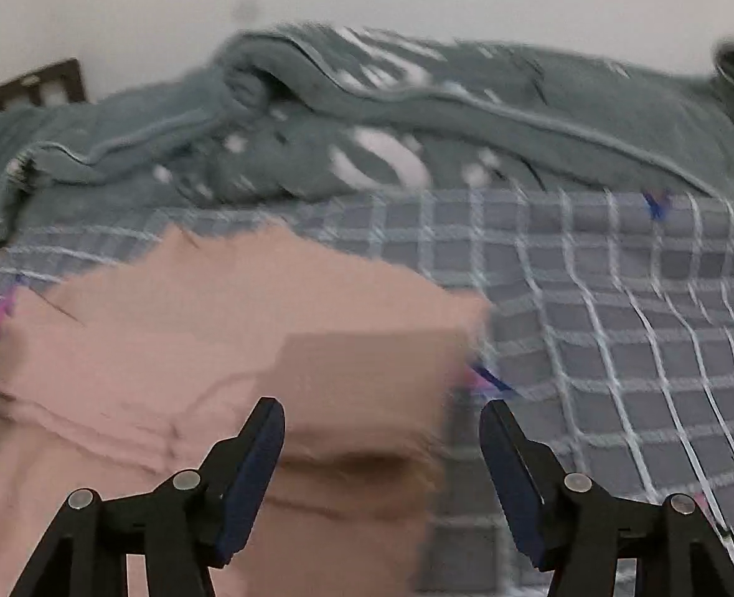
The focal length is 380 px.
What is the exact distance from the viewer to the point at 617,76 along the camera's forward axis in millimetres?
366

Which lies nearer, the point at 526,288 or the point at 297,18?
the point at 526,288

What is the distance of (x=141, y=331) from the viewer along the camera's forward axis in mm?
254

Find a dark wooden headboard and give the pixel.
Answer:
(2, 102)

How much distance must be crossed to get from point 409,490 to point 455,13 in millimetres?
728

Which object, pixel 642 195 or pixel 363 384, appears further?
pixel 642 195

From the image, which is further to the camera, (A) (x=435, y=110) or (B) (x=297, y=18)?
(B) (x=297, y=18)

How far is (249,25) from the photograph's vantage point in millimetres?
645

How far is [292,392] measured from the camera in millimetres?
206

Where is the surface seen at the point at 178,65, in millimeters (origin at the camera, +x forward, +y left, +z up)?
(733, 467, 571)

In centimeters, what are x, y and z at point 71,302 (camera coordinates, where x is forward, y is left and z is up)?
(28.6, 28.2, -0.2)

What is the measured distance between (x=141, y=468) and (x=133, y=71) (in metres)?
1.05

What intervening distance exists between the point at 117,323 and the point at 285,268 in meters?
0.15

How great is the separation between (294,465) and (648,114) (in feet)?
1.47

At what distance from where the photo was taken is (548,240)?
304mm

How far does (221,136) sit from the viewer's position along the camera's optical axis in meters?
0.39

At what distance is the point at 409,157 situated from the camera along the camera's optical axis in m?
0.35

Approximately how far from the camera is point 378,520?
5.80 inches
